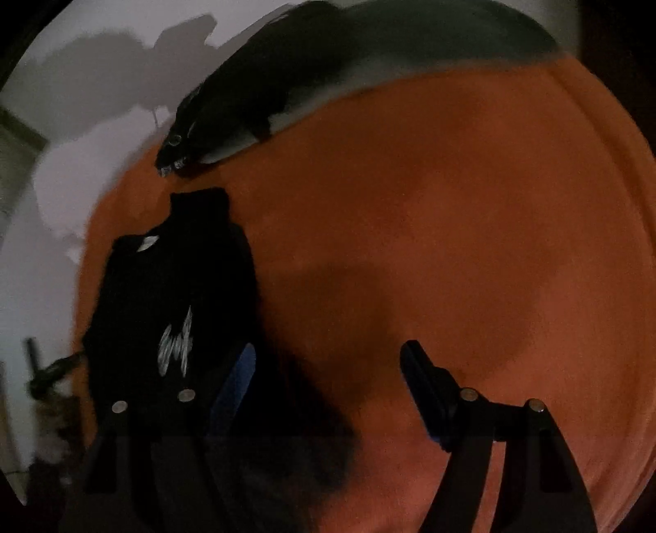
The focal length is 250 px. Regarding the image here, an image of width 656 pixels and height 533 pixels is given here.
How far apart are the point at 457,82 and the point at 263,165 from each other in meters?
0.199

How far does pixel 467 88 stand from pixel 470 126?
0.052 metres

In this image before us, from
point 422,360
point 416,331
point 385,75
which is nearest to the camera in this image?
point 422,360

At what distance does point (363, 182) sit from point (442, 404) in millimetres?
144

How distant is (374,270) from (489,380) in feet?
0.293

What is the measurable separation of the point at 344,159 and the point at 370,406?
0.169m

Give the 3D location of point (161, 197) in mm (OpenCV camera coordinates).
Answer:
(-251, -121, 309)

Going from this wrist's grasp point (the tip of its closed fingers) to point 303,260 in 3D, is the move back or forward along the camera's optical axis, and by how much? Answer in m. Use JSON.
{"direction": "forward", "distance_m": 0.040}

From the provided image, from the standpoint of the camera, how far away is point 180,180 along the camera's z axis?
295 millimetres

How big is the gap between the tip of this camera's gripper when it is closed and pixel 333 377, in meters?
0.024

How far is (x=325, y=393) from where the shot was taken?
13.7 cm

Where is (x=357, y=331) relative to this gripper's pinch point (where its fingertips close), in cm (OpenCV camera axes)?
(1.6, -0.6, 1.2)

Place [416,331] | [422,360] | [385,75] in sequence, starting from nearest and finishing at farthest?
[422,360] < [416,331] < [385,75]

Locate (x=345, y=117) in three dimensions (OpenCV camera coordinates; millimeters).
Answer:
(16, -141, 192)

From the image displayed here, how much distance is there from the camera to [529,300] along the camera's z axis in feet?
0.328

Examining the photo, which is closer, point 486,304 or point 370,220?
point 486,304

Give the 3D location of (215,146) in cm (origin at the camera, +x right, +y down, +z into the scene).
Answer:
(-13.5, -15.8, 25.6)

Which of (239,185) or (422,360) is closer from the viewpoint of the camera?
(422,360)

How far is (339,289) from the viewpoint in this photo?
0.153m

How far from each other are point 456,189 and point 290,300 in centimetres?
12.9

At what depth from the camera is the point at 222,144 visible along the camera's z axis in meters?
0.254

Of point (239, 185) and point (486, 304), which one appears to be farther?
point (239, 185)

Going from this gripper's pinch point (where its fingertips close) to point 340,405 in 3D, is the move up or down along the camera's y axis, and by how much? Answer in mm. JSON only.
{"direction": "down", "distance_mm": 37}

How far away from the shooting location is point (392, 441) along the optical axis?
11.0cm

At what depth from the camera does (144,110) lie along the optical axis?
56.7cm

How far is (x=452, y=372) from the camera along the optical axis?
11.1cm

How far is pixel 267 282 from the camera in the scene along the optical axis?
0.590 ft
